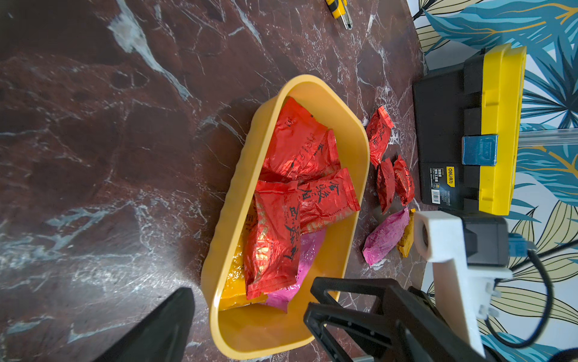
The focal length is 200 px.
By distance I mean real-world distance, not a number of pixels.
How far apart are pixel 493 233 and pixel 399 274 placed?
48.9 centimetres

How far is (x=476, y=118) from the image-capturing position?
1.408 ft

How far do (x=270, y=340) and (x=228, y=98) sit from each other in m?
0.226

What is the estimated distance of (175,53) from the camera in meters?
0.175

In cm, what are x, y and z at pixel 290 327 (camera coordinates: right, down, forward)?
(0.3, 15.4, 22.7)

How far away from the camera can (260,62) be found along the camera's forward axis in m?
0.229

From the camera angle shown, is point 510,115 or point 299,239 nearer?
point 299,239

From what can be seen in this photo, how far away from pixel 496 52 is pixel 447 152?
20.1 centimetres

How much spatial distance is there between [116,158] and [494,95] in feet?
1.988

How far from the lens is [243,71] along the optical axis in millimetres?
217

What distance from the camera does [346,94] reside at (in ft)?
1.097

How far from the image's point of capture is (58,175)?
0.137m

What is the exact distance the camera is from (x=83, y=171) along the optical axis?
0.473ft

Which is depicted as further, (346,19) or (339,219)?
(346,19)

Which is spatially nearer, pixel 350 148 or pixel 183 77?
pixel 183 77

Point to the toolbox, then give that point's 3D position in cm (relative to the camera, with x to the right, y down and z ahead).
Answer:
(447, 125), at (37.8, -12.0, 47.7)

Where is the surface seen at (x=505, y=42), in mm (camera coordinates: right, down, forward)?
(523, -311, 486)

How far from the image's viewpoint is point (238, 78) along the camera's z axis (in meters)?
0.214
